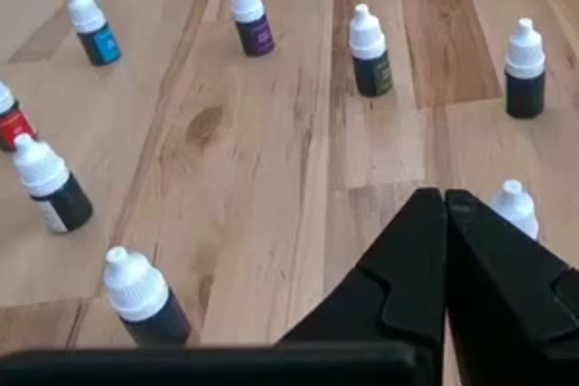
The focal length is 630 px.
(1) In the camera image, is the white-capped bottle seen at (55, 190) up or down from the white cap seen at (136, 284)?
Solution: Up.
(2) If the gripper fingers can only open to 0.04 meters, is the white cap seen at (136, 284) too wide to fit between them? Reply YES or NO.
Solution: NO.
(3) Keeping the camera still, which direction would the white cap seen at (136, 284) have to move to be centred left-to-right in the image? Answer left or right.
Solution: Right.
